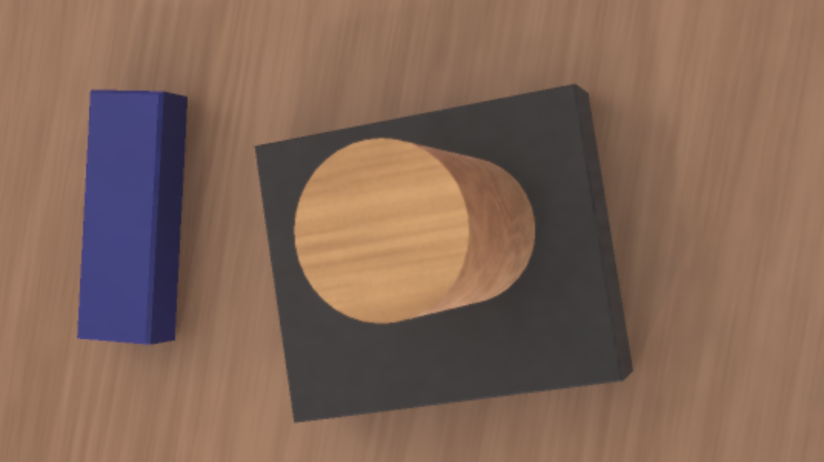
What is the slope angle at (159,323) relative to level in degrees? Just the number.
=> 89
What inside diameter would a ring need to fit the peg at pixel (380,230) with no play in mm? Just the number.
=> 29
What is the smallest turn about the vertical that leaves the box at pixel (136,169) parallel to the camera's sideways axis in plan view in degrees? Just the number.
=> 87
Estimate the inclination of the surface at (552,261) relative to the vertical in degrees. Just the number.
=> 90
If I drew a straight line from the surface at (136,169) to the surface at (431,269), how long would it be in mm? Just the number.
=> 100
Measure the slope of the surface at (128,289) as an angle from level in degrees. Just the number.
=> 0
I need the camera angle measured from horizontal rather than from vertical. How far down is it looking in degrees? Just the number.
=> 71
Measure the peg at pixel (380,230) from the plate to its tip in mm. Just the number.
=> 47
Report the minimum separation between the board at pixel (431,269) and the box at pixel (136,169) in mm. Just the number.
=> 24
